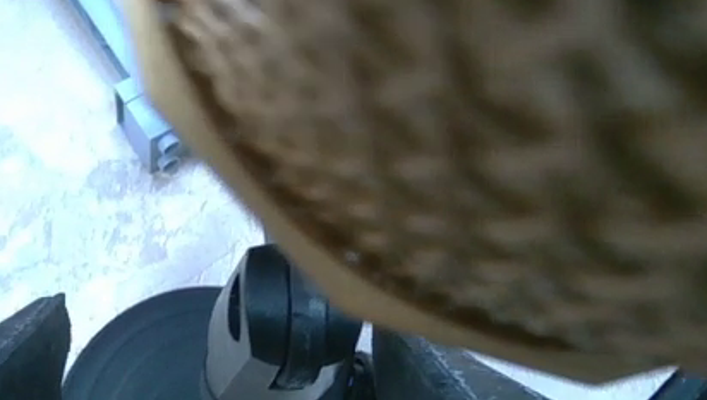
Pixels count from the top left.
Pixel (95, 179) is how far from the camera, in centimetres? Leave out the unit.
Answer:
30
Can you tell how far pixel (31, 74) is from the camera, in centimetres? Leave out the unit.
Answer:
31
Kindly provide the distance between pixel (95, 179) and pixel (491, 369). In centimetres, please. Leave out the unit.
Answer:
24
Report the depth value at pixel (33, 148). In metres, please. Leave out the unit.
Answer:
0.30
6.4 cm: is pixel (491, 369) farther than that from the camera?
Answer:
yes
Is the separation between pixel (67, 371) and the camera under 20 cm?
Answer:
no
